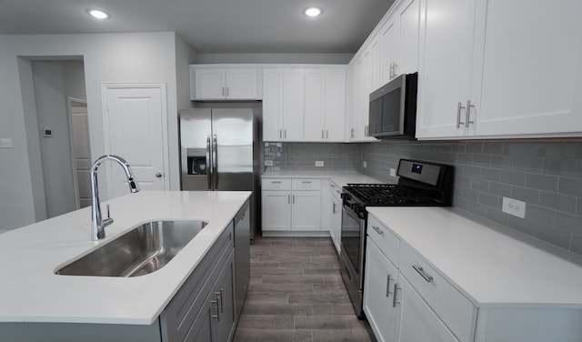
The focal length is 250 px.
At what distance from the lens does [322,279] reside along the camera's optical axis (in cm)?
256

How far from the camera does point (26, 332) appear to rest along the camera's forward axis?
744 millimetres

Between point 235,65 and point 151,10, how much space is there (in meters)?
1.18

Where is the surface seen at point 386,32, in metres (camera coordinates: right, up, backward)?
(0.85, 1.24, -2.20)

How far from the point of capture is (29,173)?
3.50 meters

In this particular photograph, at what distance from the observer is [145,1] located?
2.49m

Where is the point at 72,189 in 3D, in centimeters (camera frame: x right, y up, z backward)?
(-377, -32, -425)

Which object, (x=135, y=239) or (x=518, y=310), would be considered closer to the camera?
(x=518, y=310)

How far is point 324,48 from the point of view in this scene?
373 centimetres

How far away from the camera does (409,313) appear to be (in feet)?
4.00

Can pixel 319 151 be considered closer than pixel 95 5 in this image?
No

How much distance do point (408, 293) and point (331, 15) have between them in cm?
279

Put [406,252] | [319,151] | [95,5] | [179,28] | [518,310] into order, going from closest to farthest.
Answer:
[518,310], [406,252], [95,5], [179,28], [319,151]

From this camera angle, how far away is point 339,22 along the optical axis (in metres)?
2.90

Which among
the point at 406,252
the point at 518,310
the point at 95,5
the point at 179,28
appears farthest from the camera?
the point at 179,28

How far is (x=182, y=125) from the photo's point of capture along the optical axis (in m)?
3.25

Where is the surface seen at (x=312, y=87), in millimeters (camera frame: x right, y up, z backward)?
(313, 1219, -3609)

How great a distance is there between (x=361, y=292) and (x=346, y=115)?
2.46 metres

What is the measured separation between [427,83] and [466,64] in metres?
0.35

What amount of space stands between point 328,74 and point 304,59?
1.99 feet

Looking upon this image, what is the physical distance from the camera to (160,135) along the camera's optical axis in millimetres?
3332

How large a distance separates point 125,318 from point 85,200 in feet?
18.6

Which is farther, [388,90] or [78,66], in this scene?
[78,66]
